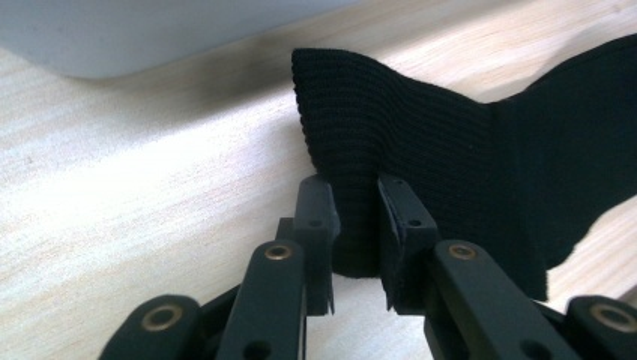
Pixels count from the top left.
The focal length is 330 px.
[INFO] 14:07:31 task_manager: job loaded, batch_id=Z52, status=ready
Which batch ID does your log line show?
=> Z52
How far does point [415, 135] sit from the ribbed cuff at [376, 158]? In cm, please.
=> About 3.9 centimetres
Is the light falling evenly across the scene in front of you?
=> No, there is a bright glare on the left side and softer shadows elsewhere.
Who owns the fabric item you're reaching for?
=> I can't tell from the photo.
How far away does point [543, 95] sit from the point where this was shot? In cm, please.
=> About 17.2 centimetres
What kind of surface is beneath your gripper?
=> It is a pale surface with a light wood-grain pattern.
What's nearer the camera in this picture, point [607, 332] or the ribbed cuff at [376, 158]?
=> Point [607, 332]
